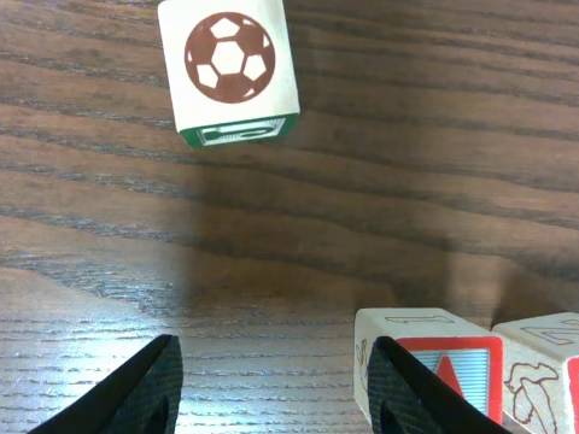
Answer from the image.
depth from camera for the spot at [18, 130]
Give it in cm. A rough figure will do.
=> ~11 centimetres.
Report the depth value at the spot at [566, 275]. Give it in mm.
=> ~135 millimetres.
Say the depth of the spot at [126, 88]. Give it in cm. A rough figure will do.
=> ~12 centimetres.
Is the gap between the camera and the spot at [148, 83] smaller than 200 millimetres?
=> Yes.
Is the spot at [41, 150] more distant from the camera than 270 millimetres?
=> No.
